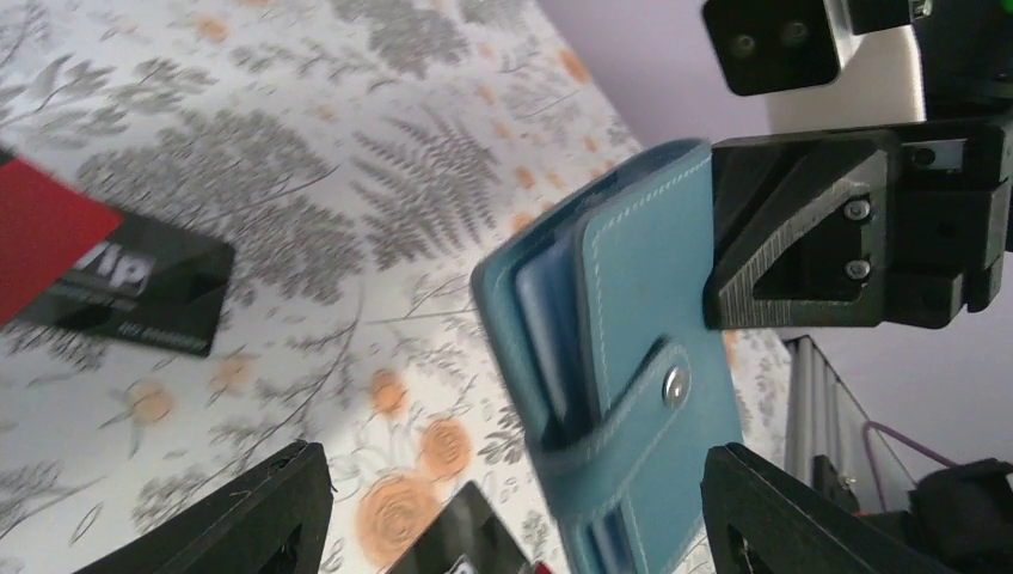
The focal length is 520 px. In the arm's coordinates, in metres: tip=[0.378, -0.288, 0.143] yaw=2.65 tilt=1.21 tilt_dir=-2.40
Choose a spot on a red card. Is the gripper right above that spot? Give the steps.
Red card: pixel (54, 224)
Where the gripper would land: (267, 564)
Offset right in the picture ≈ -0.103 m
Offset up in the picture ≈ 0.096 m
Picture right, in the arm's axes = (cos(yaw), sin(yaw)) = (cos(2.65), sin(2.65)) = (-0.882, 0.472)
Picture up, in the arm's axes = (-sin(yaw), cos(yaw)) = (-0.472, -0.882)
Move = offset right × picture right + offset up × picture up = -0.103 × (-0.882, 0.472) + 0.096 × (-0.472, -0.882) = (0.046, -0.133) m
Goal = tip + move = (0.378, -0.288) + (0.046, -0.133) = (0.424, -0.421) m
Length of the move = √(0.046² + (-0.133)²) = 0.141 m
Lined up (within 0.02 m)? 0.141 ≥ 0.02, so no
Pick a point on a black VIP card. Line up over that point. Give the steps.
Black VIP card: pixel (139, 293)
Where the gripper would land: (267, 564)
Offset right in the picture ≈ -0.071 m
Offset up in the picture ≈ 0.081 m
Picture right, in the arm's axes = (cos(yaw), sin(yaw)) = (cos(2.65), sin(2.65)) = (-0.882, 0.472)
Picture up, in the arm's axes = (-sin(yaw), cos(yaw)) = (-0.472, -0.882)
Move = offset right × picture right + offset up × picture up = -0.071 × (-0.882, 0.472) + 0.081 × (-0.472, -0.882) = (0.024, -0.105) m
Goal = tip + move = (0.378, -0.288) + (0.024, -0.105) = (0.402, -0.393) m
Length of the move = √(0.024² + (-0.105)²) = 0.108 m
Lined up before moving (within 0.02 m)? 0.108 ≥ 0.02, so no
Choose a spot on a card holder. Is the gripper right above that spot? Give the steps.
Card holder: pixel (624, 471)
Where the gripper would land: (267, 564)
Offset right in the picture ≈ 0.032 m
Offset up in the picture ≈ 0.007 m
Picture right, in the arm's axes = (cos(yaw), sin(yaw)) = (cos(2.65), sin(2.65)) = (-0.882, 0.472)
Picture up, in the arm's axes = (-sin(yaw), cos(yaw)) = (-0.472, -0.882)
Move = offset right × picture right + offset up × picture up = 0.032 × (-0.882, 0.472) + 0.007 × (-0.472, -0.882) = (-0.032, 0.009) m
Goal = tip + move = (0.378, -0.288) + (-0.032, 0.009) = (0.346, -0.279) m
Length of the move = √((-0.032)² + 0.009²) = 0.033 m
Lined up (within 0.02 m)? 0.033 ≥ 0.02, so no
